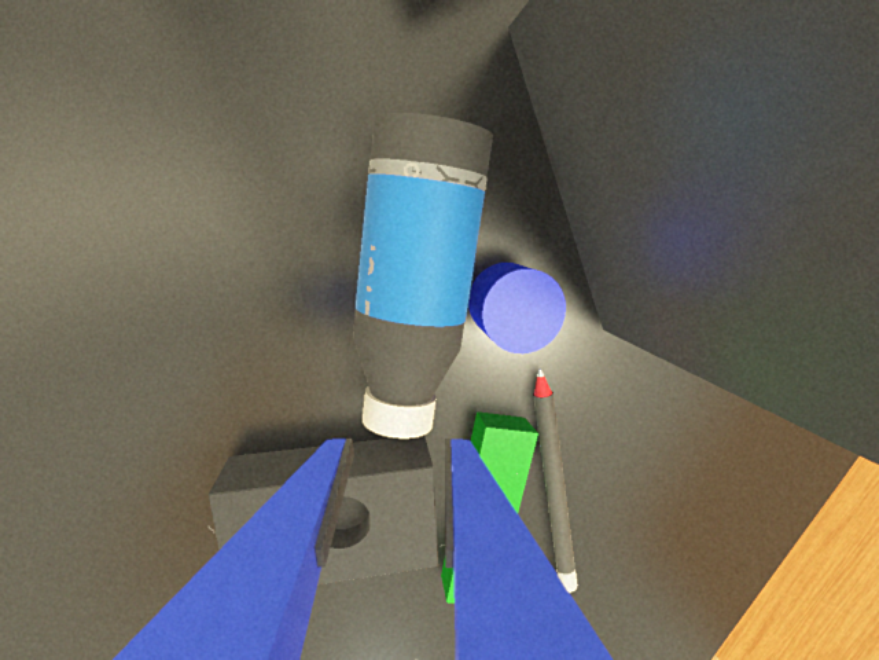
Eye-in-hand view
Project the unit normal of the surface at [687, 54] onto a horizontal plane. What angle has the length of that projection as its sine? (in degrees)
90 degrees
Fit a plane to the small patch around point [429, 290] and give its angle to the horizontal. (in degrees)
7 degrees
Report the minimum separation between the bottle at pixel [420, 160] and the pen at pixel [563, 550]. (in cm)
4.8cm
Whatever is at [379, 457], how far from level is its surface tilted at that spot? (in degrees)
90 degrees
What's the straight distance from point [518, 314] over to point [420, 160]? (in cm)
7.3cm
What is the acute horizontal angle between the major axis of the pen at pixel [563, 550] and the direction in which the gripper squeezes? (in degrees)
80 degrees
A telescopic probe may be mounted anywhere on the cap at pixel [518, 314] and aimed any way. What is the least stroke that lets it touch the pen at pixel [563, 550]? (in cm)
2.0cm
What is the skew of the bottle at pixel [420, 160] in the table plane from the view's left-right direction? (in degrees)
82 degrees
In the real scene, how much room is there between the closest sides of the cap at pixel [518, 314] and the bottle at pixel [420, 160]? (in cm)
0.6cm
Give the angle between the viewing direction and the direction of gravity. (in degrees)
16 degrees
